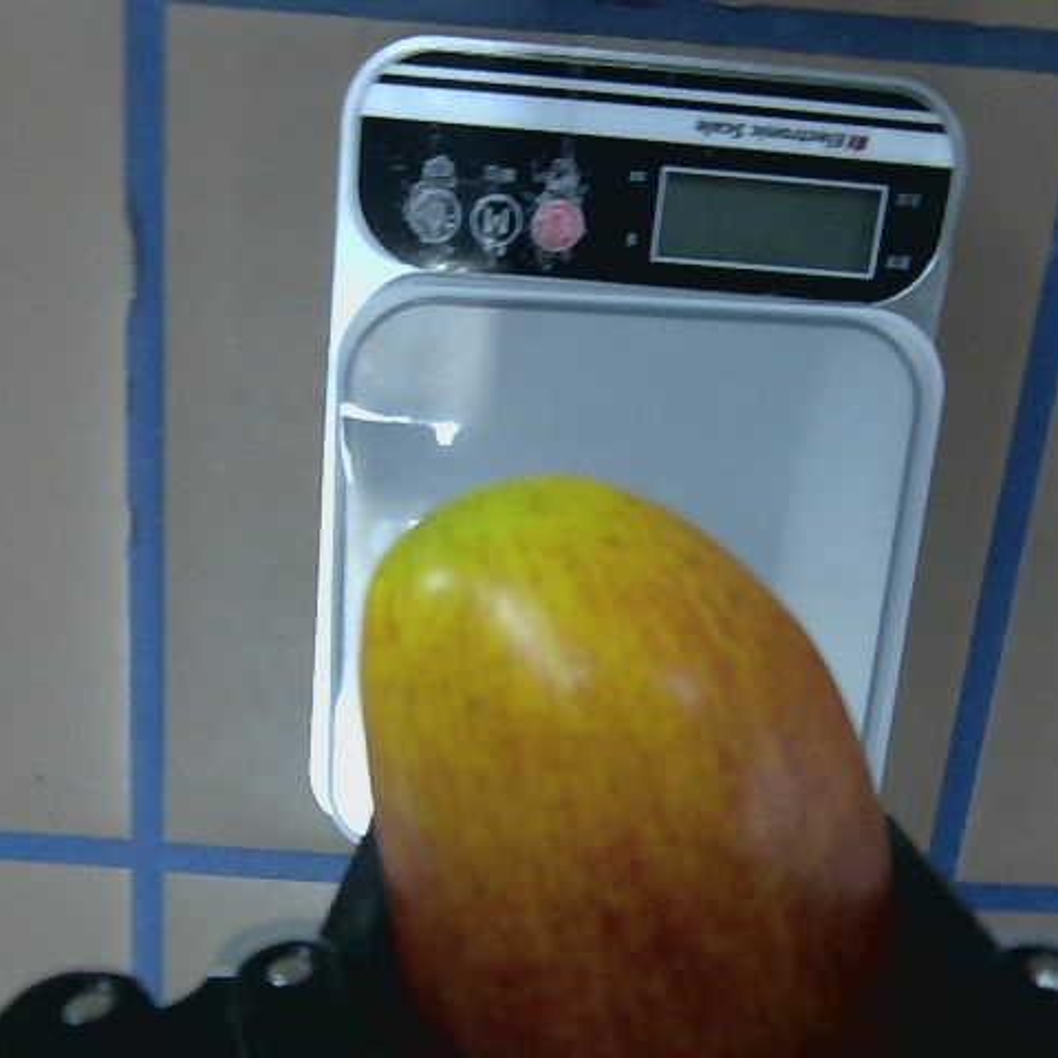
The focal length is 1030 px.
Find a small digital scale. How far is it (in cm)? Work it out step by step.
Position in the image: (649, 274)
Opposite edges: (328, 432), (928, 468)
Size in the image = √((928 - 328)² + (468 - 432)²) = 601 px
Actual size ≈ 14.8 cm
Distance = focal length × actual size / size in the image = 1030 × 14.8 / 601 = 25.4 cm
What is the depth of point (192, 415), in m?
0.278
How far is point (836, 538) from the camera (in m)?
0.265
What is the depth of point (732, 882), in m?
0.112
